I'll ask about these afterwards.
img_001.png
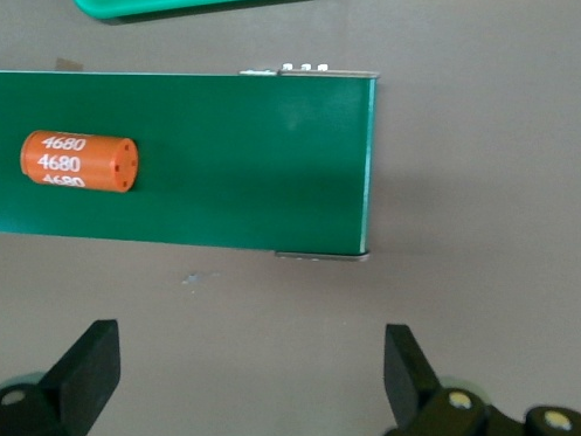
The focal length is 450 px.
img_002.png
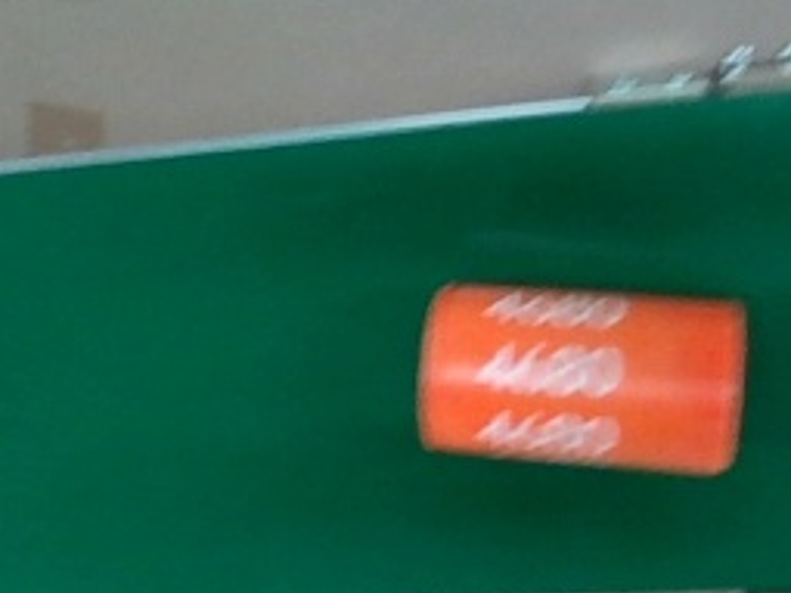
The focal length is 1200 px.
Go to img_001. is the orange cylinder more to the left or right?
left

